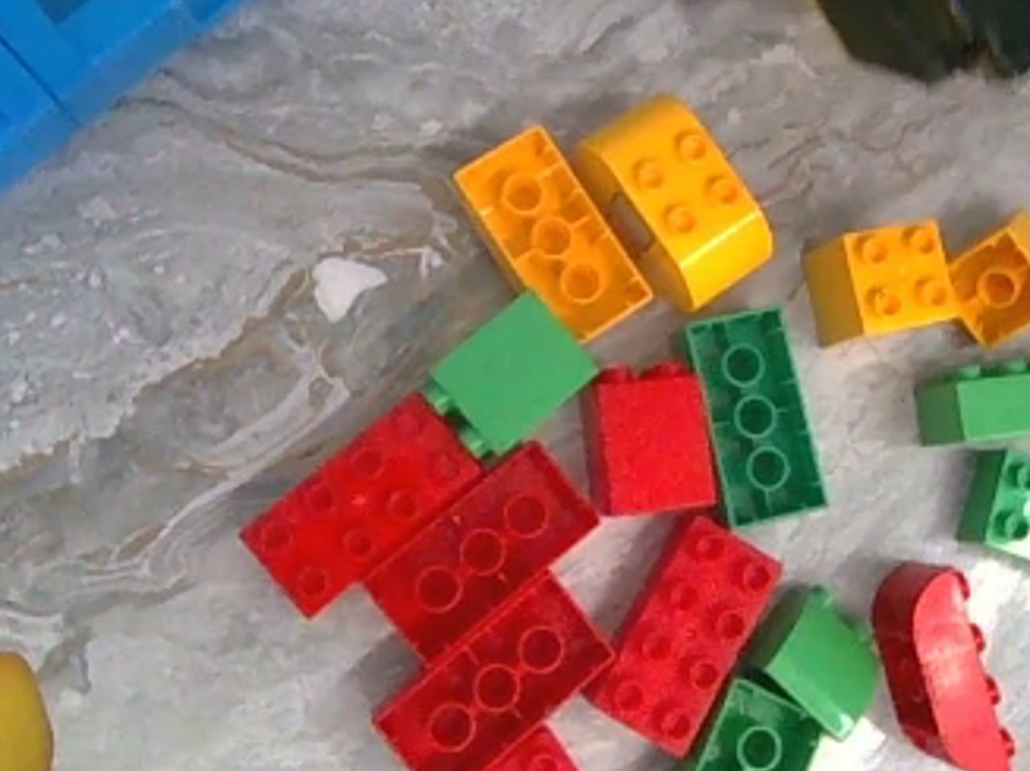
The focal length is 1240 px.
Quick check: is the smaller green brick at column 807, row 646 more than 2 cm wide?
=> Yes
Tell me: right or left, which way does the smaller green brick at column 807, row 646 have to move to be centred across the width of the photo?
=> Left
